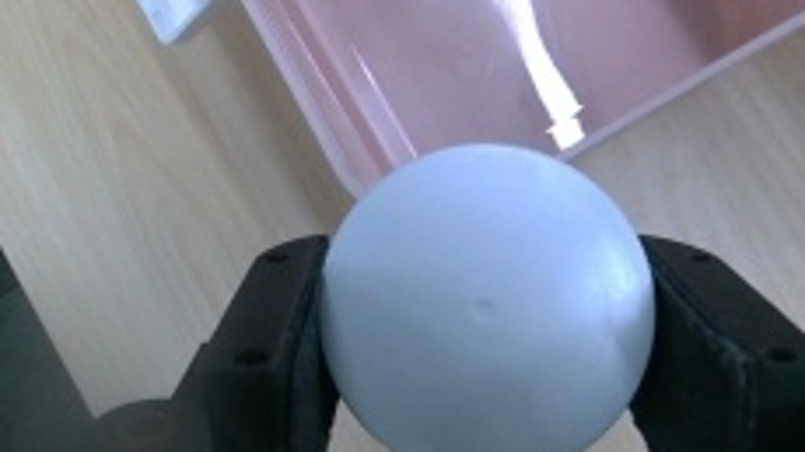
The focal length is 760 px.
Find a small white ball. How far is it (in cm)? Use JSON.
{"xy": [488, 289], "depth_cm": 8.8}
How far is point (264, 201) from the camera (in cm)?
31.7
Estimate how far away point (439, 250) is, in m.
0.090
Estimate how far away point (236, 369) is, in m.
0.074
